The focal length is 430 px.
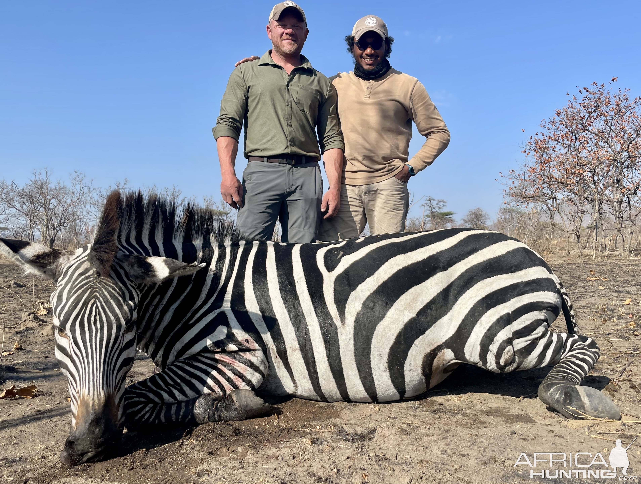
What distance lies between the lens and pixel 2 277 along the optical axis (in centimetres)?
867

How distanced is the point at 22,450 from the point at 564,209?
794 inches

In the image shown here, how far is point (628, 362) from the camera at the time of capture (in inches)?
141

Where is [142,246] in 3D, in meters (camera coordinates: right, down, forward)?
(-1.22, 0.03, 2.91)

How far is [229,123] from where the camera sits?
411 centimetres

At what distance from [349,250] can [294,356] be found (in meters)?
0.83

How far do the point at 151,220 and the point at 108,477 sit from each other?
5.37 feet

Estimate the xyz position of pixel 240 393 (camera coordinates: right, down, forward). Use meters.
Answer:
(-0.50, 0.95, 2.69)

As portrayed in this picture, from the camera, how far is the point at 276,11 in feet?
13.7

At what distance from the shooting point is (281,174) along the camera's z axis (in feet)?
13.3

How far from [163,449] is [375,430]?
1.20 m

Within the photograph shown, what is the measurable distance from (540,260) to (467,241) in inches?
19.8

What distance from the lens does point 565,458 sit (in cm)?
216

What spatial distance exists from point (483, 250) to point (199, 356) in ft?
6.71

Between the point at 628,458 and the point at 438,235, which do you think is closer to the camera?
the point at 628,458

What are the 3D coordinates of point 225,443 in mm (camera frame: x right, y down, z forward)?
(-531, 1133, 2400)

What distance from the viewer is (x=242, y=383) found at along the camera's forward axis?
274cm

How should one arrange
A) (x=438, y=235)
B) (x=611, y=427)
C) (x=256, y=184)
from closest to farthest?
(x=611, y=427) < (x=438, y=235) < (x=256, y=184)

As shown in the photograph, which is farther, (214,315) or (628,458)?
(214,315)

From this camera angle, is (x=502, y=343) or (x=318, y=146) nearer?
(x=502, y=343)

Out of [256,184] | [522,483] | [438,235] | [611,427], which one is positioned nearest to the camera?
[522,483]

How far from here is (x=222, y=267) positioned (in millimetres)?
3021

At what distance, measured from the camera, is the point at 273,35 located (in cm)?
428
